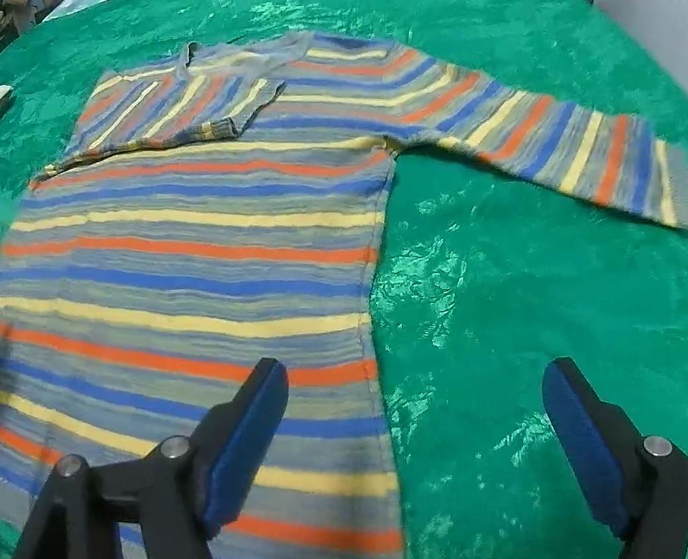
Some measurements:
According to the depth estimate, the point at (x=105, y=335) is 22.3 centimetres from the camera.
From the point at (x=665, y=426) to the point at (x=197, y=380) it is 24.3 centimetres.
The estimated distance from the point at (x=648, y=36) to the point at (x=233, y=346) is 163.2 centimetres.
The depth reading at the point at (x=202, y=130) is 31.4 centimetres.
